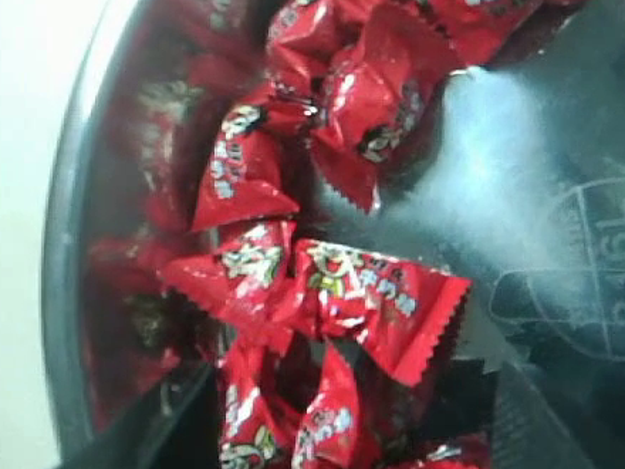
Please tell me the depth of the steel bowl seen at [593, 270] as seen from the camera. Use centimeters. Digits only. 14.5
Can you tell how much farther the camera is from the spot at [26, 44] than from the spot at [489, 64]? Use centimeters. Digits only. 5.9
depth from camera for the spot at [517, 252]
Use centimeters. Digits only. 15.2
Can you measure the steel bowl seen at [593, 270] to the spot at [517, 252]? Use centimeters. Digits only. 1.6
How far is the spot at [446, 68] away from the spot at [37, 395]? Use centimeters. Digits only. 14.2
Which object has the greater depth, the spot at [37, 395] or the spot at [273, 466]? spot at [37, 395]
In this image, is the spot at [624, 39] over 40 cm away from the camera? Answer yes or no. No.
